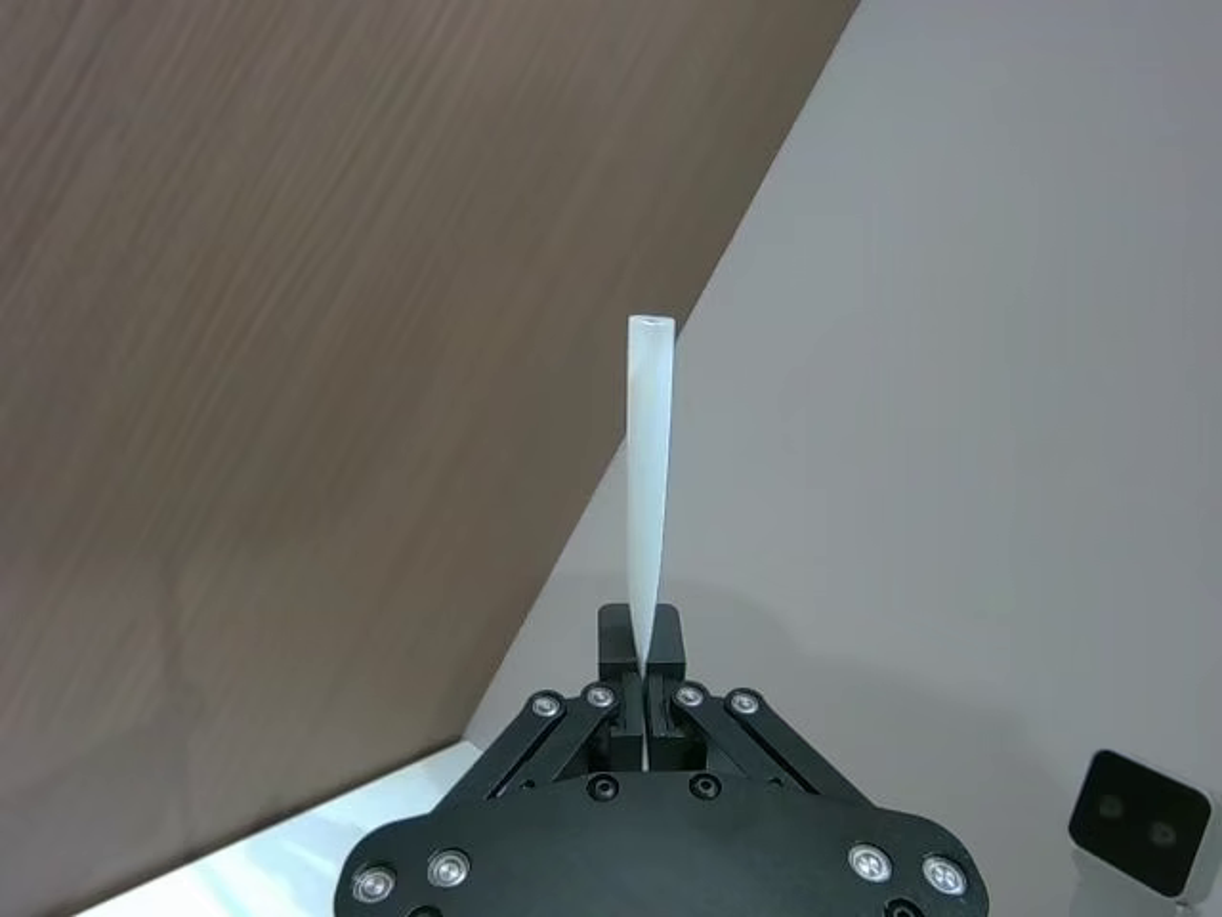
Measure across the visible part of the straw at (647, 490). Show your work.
Physical size ≈ 7.3 cm
Opposite edges: (644, 665), (651, 316)
Apparent size = √((651 − 644)² + (665 − 316)²) = 349 px
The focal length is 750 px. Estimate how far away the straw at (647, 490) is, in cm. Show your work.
Depth = focal length × physical size ÷ apparent size = 750 × 7.3 ÷ 349 = 15.7 cm
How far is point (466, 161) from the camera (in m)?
0.344
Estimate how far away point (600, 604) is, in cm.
72.4
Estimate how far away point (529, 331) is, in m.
0.470
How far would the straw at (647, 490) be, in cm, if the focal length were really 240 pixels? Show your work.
Depth = focal length × physical size ÷ apparent size = 240 × 7.3 ÷ 349 = 5.0 cm
